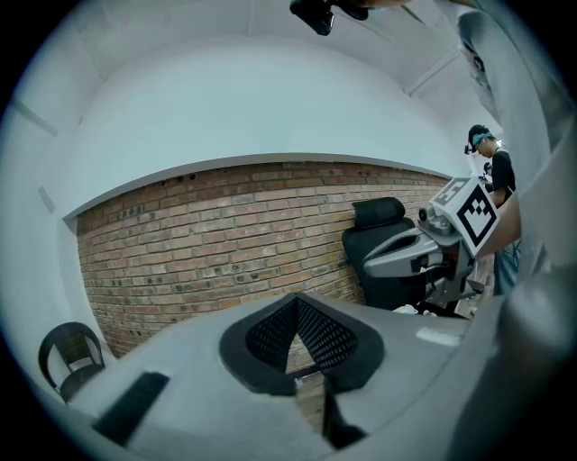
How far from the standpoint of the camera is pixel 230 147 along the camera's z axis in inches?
21.28

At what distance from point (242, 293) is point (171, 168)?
714 mm

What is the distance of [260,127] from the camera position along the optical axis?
57.3 centimetres

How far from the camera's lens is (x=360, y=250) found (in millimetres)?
662

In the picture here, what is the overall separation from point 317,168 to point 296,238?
452mm

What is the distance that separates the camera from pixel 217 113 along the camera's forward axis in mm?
526

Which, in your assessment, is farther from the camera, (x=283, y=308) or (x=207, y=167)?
(x=207, y=167)

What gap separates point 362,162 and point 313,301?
0.990m

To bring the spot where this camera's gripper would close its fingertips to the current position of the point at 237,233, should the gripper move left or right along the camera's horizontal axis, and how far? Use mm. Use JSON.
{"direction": "left", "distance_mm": 281}

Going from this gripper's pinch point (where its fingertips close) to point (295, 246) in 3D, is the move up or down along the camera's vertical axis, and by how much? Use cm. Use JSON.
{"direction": "down", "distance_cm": 4.2}

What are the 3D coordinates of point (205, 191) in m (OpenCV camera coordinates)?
(-0.455, -0.202, 0.642)

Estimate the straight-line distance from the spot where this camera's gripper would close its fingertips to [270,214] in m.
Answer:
0.632

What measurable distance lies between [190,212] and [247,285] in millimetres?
490

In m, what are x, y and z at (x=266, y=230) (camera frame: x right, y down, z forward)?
(-0.127, 0.005, 0.708)

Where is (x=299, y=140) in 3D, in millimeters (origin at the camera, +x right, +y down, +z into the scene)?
(47, -453, 617)

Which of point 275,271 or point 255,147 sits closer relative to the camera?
point 255,147

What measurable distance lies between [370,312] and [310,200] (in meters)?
0.748

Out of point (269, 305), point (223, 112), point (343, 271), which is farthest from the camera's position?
point (343, 271)

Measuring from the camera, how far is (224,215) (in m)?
0.662

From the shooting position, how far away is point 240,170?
68.9 cm

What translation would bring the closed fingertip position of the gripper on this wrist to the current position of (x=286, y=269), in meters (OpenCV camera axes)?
(-0.031, 0.168, 0.610)

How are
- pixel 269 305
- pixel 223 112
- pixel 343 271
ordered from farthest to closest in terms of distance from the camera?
pixel 343 271 > pixel 223 112 > pixel 269 305

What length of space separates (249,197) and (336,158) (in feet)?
1.810

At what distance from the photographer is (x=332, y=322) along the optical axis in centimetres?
6.3

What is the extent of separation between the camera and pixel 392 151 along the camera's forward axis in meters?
0.794

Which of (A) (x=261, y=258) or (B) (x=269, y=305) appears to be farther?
(A) (x=261, y=258)

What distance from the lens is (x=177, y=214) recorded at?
60.0 centimetres
